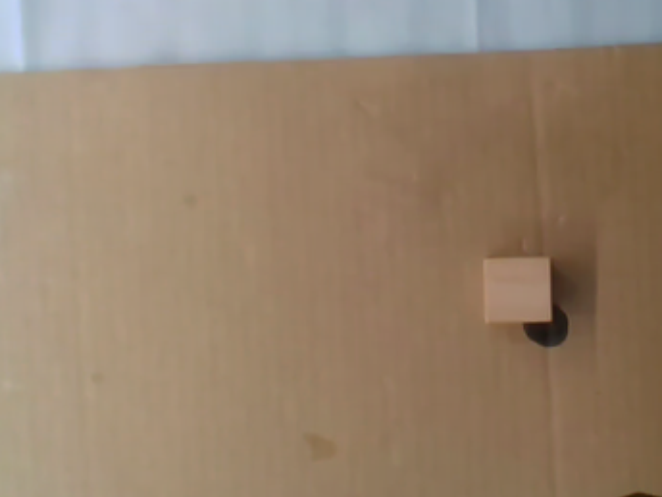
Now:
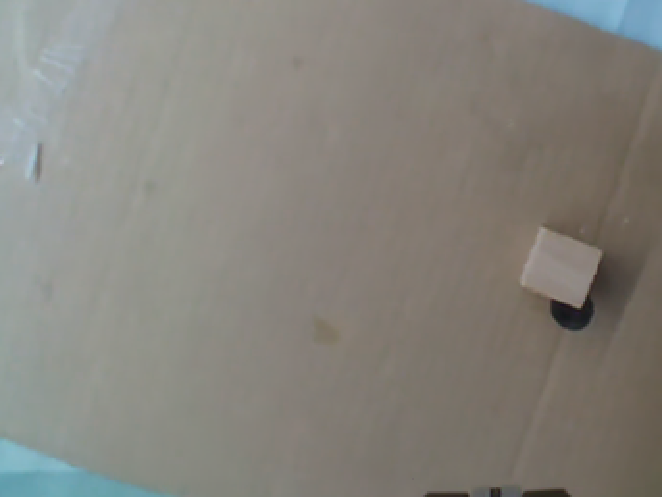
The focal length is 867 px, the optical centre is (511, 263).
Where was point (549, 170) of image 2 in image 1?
[469, 203]
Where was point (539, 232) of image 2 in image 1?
[484, 264]
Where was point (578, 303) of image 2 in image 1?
[547, 316]
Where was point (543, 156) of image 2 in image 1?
[458, 192]
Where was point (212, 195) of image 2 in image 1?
[159, 360]
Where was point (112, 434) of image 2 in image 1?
out of view
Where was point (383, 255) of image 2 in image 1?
[346, 348]
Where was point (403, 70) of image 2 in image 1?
[293, 167]
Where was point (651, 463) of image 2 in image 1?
out of view
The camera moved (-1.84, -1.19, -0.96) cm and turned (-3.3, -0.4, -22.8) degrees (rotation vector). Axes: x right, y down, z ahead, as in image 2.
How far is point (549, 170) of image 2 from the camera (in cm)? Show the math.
In image 1: (469, 203)
Lens distortion: small
Without the rotation = (469, 203) rotated by (3.3, 0.4, 22.8) degrees = (511, 143)
Disparity in x = 511 - 549 = -38 px
Pixels from centre = 511 - 511 = 0 px
Depth = (focal length × move right - pixels from centre × move ahead) / disparity = (867 × (-1.84) - 0 × (-0.96)) / (-38) = (-1595.28 - 0) / (-38) = -1595.28 / (-38) = 42.0 cm
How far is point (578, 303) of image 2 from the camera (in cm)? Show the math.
In image 1: (547, 316)
Lens distortion: small
Without the rotation = (547, 316) rotated by (3.3, 0.4, 22.8) degrees = (539, 278)
Disparity in x = 539 - 578 = -39 px
Pixels from centre = 539 - 511 = 28 px
Depth = (focal length × move right - pixels from centre × move ahead) / disparity = (867 × (-1.84) - 28 × (-0.96)) / (-39) = (-1595.28 - (-26.88)) / (-39) = -1568.4 / (-39) = 40.2 cm
